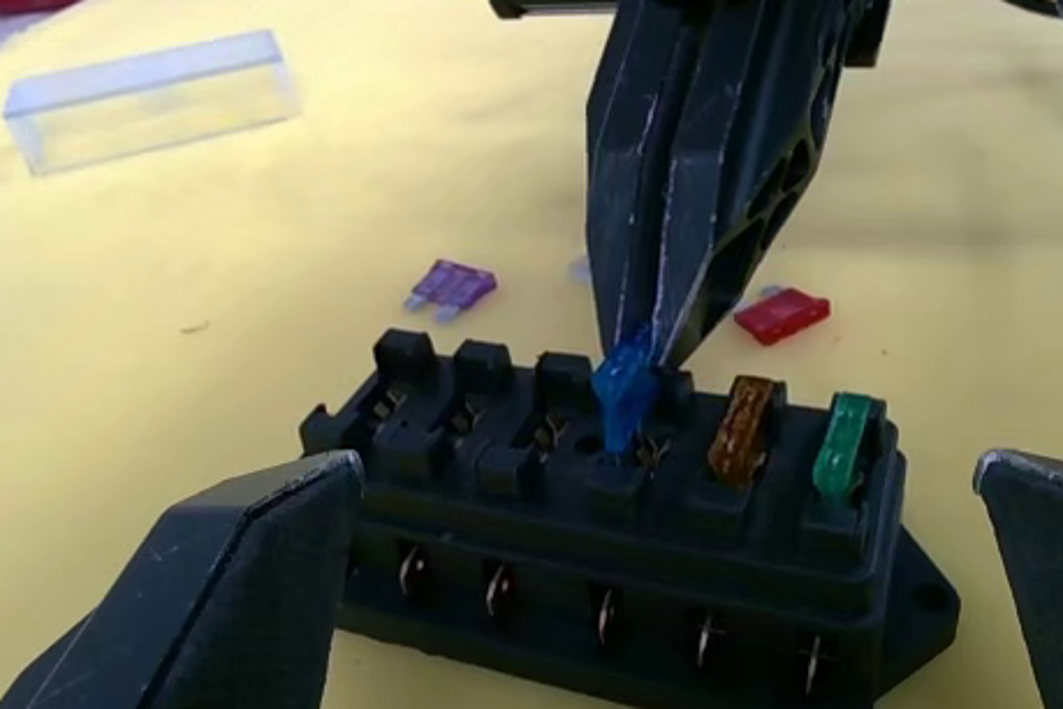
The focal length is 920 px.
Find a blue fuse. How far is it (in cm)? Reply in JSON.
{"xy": [624, 388], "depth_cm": 13.4}
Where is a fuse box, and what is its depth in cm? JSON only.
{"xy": [633, 550], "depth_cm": 13.1}
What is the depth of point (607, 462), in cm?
13.7
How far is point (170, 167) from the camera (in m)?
0.33
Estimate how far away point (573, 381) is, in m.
0.15
